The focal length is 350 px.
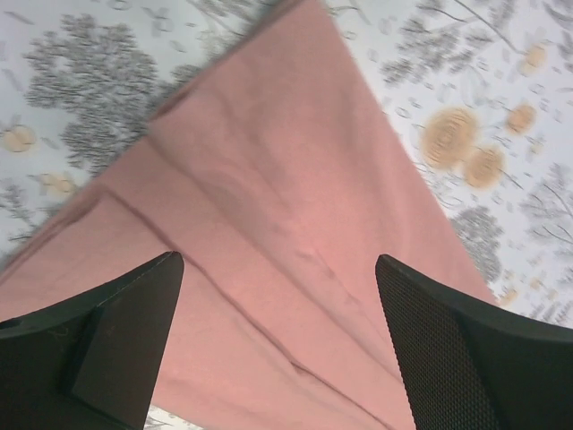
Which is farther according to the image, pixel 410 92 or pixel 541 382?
pixel 410 92

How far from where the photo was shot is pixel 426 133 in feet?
0.73

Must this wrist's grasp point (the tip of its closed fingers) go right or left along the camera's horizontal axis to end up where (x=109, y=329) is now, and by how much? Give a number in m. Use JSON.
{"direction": "left", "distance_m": 0.042}

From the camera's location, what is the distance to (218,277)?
0.23 metres

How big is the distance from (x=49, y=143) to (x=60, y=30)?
2.09 inches

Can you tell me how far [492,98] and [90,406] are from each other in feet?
0.85

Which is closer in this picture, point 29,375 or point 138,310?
point 29,375

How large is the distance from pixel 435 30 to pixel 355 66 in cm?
5.0

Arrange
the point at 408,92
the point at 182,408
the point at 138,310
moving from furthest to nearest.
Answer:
the point at 182,408 > the point at 408,92 > the point at 138,310

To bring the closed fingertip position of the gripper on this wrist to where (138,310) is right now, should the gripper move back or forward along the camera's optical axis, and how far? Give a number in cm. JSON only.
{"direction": "back", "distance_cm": 4.4}

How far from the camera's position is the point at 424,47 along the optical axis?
197 millimetres

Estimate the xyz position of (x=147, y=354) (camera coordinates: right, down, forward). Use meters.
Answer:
(-0.043, 0.044, 0.113)

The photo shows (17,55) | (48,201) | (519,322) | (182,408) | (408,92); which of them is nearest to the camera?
(519,322)

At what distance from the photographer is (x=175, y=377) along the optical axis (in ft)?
0.86

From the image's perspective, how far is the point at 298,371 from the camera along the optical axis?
289 mm

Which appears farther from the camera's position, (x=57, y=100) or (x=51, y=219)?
(x=51, y=219)

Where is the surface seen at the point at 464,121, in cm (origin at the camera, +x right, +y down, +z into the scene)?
(11.9, -6.2, 22.4)

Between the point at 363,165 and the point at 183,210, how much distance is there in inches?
4.49

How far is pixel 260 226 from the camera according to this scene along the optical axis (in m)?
0.22

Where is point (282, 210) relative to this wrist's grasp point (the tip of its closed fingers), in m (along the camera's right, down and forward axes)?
(0.003, -0.023, 0.072)

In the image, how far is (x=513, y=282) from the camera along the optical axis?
1.005 ft

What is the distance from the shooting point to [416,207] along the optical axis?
245 mm

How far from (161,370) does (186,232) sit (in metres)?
0.12

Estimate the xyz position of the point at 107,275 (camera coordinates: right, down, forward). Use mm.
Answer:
(-104, 35, 212)

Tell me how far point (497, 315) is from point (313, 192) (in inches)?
5.78

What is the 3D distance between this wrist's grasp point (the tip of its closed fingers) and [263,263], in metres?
0.09

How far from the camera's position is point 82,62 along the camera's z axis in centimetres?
16.2
